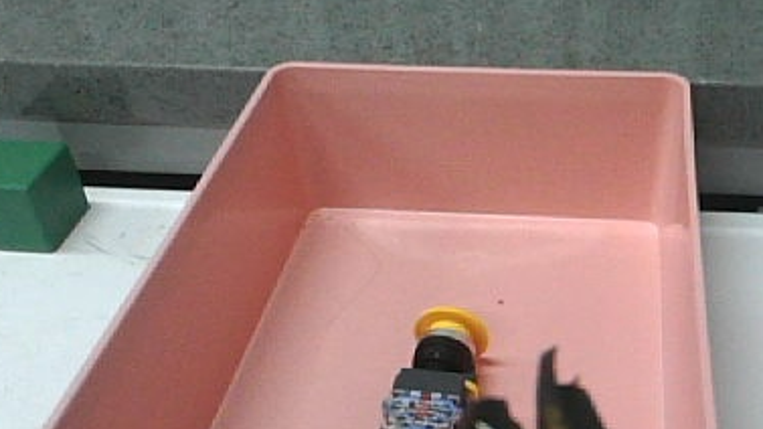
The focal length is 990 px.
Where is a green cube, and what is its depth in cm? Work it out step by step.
Pixel: (19, 193)
Edges: (16, 250), (22, 141)
Span in the image = sqrt((22 - 16)^2 + (250 - 141)^2) = 109 px
Real span: about 6.6 cm
Depth = focal length * real span / span in the image = 990 * 6.6 / 109 = 59.9 cm
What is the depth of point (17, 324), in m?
0.553
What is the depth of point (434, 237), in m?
0.599
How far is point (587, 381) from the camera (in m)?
0.505
